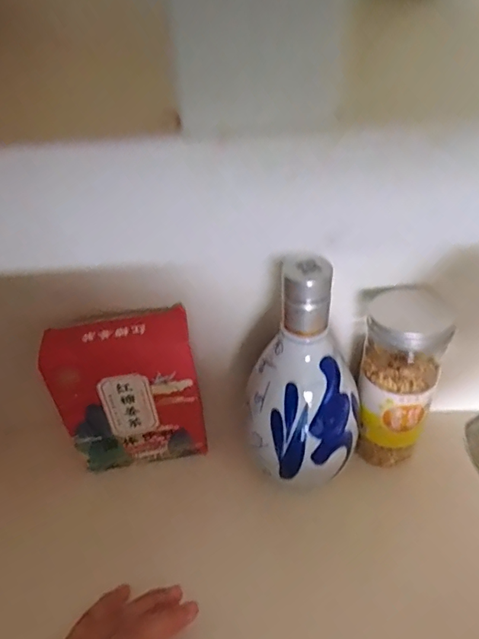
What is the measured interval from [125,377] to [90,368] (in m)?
0.027

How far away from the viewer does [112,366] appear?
0.336 m

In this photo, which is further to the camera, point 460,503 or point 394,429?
point 460,503

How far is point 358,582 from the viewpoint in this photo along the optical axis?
481mm

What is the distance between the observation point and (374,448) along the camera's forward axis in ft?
1.274

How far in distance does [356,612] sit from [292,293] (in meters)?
0.382

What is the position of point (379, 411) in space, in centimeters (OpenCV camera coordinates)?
(10.8, 7.1, 35.7)

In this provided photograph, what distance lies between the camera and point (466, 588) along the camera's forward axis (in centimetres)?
45.8

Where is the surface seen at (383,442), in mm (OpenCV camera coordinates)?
(115, 100, 373)

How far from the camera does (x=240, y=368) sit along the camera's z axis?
0.416 m

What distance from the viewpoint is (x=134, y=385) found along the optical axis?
0.347 m

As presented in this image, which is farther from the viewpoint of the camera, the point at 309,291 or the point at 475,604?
the point at 475,604

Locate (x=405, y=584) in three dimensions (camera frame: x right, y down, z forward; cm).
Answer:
(16.9, 27.3, 47.2)

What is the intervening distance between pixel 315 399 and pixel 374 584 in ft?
0.950

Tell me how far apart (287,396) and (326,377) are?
0.030 meters

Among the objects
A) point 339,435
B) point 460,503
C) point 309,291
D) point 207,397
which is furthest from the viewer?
point 460,503

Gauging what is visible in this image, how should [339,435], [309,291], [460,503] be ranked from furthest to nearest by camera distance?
[460,503] → [339,435] → [309,291]

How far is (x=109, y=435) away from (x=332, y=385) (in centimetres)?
19.2

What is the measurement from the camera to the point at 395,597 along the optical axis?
1.545 feet

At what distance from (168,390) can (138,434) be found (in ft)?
0.186

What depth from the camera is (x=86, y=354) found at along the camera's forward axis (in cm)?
33.1

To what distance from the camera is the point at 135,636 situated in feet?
0.888

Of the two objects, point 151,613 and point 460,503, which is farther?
point 460,503
